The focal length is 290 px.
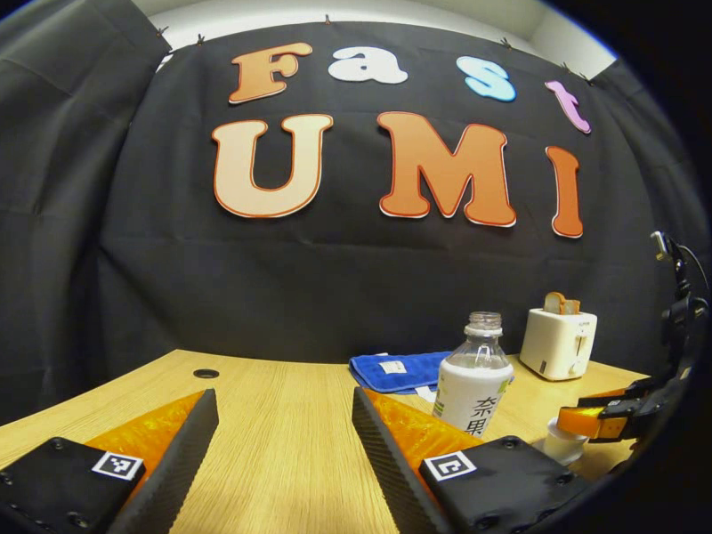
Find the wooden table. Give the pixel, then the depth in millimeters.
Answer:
[284,446], 271 millimeters

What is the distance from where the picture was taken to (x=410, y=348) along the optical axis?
0.64m

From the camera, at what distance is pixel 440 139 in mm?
632

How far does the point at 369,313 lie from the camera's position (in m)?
0.62

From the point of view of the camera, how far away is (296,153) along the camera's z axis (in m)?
0.60

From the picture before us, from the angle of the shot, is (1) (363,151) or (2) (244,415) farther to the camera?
(1) (363,151)

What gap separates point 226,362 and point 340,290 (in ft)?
1.02

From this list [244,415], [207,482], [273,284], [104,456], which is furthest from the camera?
[273,284]

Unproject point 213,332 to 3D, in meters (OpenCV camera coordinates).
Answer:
(-0.322, 0.174, 0.577)

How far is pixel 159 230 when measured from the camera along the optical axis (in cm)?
55.6

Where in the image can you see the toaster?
[558,343]

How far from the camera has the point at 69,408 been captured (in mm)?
184

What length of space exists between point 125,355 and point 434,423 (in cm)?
75.8

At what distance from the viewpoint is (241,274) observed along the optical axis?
1.914 ft

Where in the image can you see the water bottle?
(473, 374)

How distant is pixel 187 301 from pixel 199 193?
297 mm

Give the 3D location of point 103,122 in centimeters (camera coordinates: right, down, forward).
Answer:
(-63.4, -46.6, 43.7)

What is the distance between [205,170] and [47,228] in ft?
1.39

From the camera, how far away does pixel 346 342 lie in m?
0.61

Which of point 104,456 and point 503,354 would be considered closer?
point 104,456
